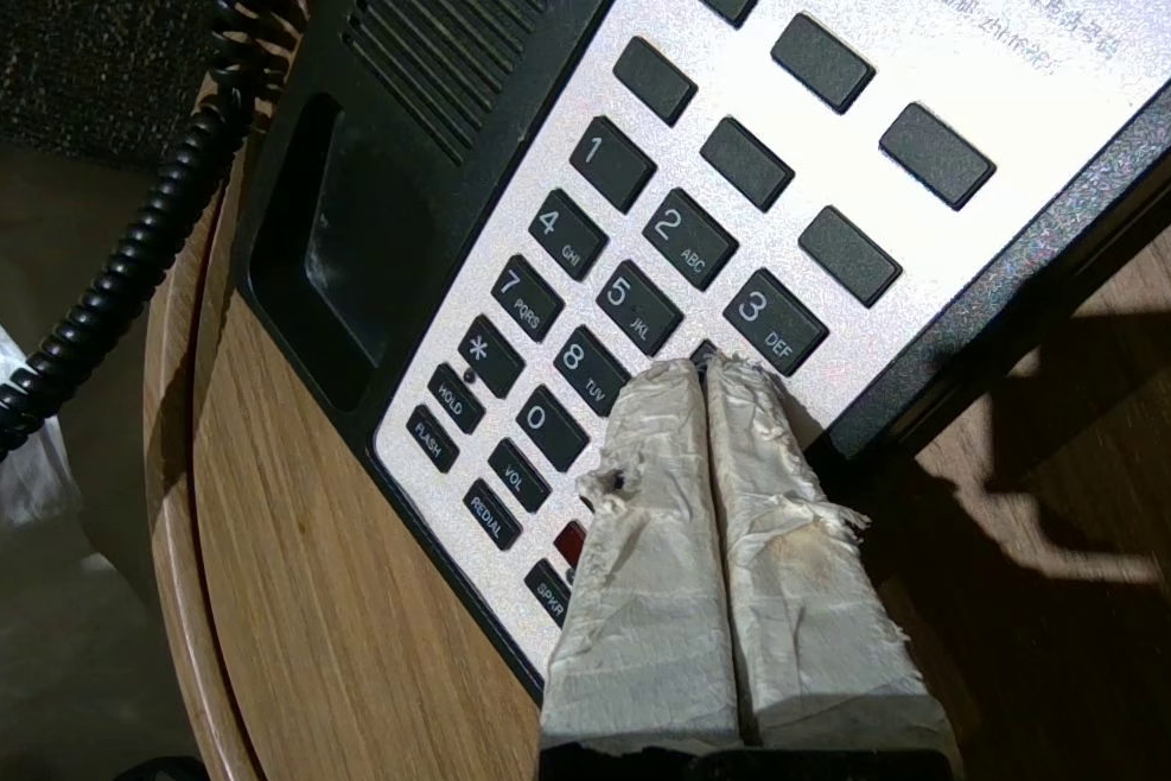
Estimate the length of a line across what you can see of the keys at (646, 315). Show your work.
Actual size ≈ 1.5 cm
Opposite edges: (610, 279), (668, 337)
Size in the image = √((668 − 610)² + (337 − 279)²) = 82 px
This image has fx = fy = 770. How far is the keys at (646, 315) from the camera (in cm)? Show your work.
Depth = focal length × actual size ÷ size in the image = 770 × 1.5 ÷ 82 = 14.1 cm
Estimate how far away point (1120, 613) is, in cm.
14.0
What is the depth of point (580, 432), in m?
0.145
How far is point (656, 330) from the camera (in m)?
0.132
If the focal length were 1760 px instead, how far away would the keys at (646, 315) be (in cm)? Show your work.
Depth = focal length × actual size ÷ size in the image = 1760 × 1.5 ÷ 82 = 32.2 cm
